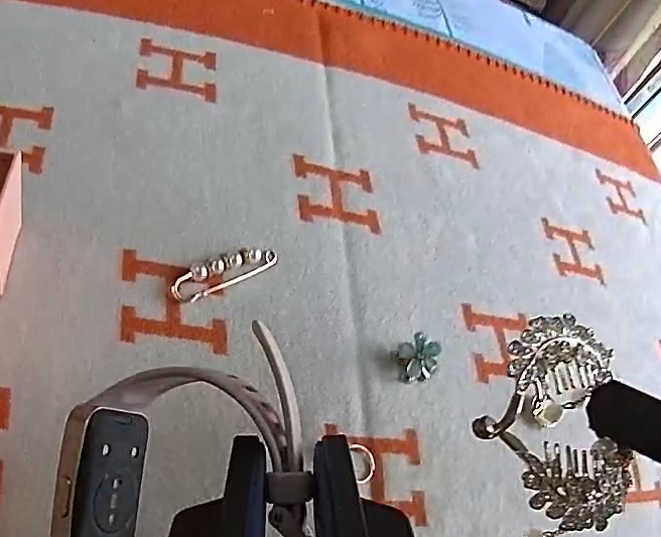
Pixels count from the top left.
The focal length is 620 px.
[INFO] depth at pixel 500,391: 12.1in
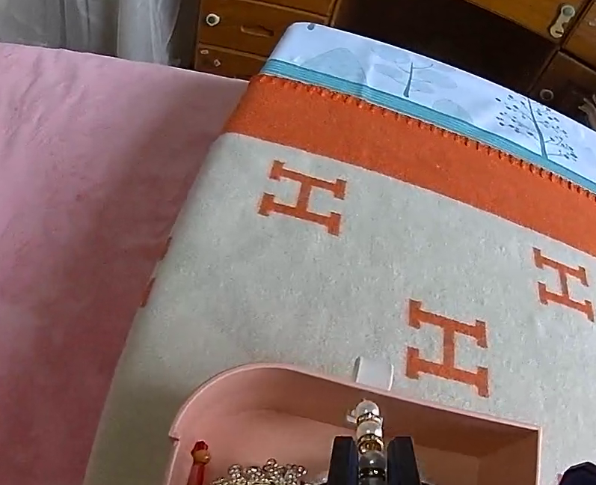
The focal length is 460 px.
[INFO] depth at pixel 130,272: 14.5in
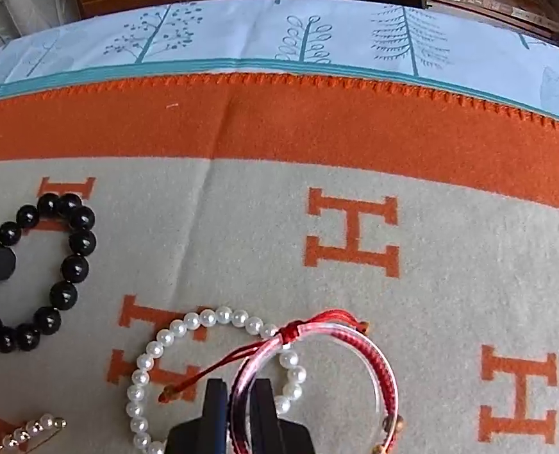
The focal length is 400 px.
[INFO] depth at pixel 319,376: 6.2in
